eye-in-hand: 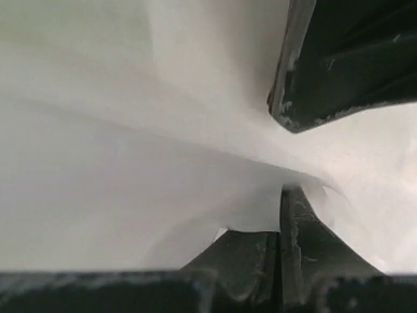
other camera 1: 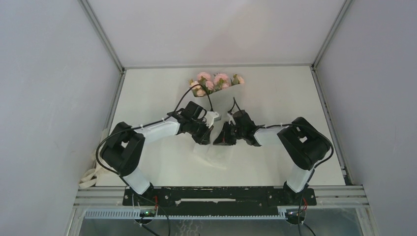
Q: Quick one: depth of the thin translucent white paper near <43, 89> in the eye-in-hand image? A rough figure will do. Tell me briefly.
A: Roughly 16 centimetres from the viewpoint.
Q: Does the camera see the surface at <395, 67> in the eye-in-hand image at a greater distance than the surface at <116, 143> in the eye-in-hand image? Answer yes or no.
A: No.
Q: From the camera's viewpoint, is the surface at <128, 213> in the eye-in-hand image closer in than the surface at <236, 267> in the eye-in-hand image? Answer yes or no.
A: No.
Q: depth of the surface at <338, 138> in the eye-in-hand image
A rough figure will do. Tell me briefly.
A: The surface at <338, 138> in the eye-in-hand image sits about 18 centimetres away.
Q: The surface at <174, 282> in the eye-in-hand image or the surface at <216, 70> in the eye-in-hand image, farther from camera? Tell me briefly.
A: I'd go with the surface at <216, 70> in the eye-in-hand image.
